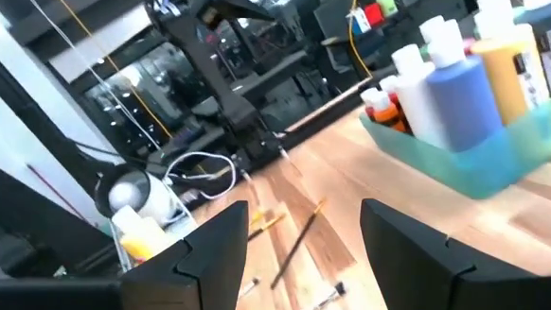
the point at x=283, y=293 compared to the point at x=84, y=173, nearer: the point at x=283, y=293
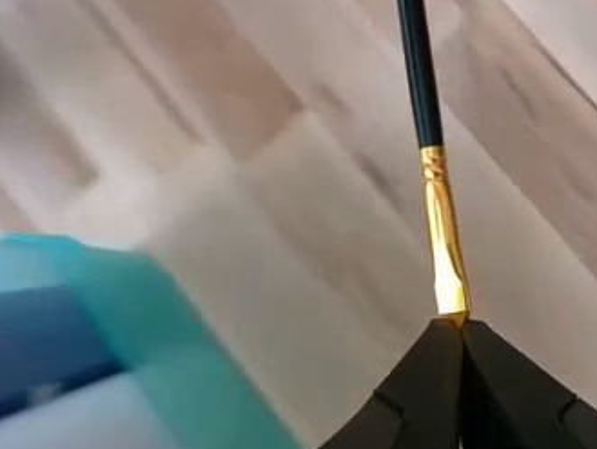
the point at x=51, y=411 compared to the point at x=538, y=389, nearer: the point at x=538, y=389
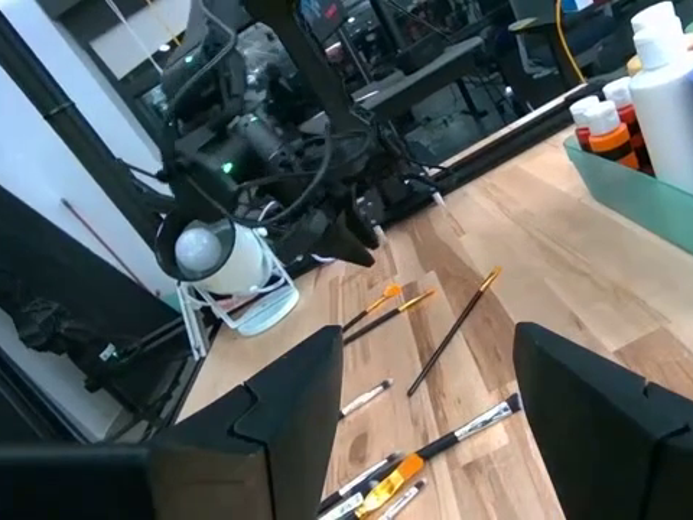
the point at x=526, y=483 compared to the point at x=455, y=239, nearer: the point at x=526, y=483
